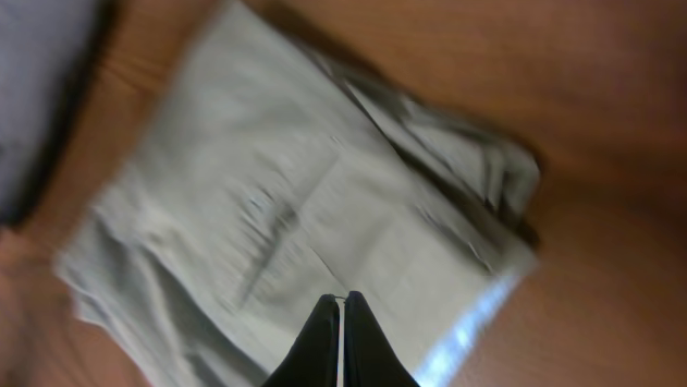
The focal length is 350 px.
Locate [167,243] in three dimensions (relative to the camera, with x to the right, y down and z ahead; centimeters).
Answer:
(-14.6, 4.2, 29.1)

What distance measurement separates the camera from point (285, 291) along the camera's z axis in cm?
24.0

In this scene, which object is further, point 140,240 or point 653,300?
point 140,240

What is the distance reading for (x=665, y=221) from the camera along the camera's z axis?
0.173 metres

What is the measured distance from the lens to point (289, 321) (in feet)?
0.775

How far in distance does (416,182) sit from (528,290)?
0.277 ft

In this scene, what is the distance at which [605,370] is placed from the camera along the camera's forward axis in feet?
0.561

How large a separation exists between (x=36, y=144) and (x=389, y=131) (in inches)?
14.27

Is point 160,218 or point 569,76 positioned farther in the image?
point 160,218

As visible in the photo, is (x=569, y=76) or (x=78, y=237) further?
(x=78, y=237)

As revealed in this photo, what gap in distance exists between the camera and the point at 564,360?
0.178m

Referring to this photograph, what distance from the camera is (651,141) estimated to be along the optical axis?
0.180 meters

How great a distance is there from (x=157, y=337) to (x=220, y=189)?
0.423 ft

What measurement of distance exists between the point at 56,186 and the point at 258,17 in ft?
0.913

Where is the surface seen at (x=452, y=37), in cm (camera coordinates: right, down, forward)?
(7.1, -10.2, 23.1)

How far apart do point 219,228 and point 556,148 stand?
23.0cm

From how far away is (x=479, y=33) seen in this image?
0.736 ft

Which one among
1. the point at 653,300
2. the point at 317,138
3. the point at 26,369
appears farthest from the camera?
the point at 26,369

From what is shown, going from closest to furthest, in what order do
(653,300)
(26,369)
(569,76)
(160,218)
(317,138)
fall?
(653,300) → (569,76) → (317,138) → (160,218) → (26,369)

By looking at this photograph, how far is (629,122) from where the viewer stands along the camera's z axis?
18.5cm

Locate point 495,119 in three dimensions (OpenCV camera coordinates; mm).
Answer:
(91, -44, 211)

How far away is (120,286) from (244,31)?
0.804 ft

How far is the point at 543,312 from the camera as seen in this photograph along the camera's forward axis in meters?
0.185
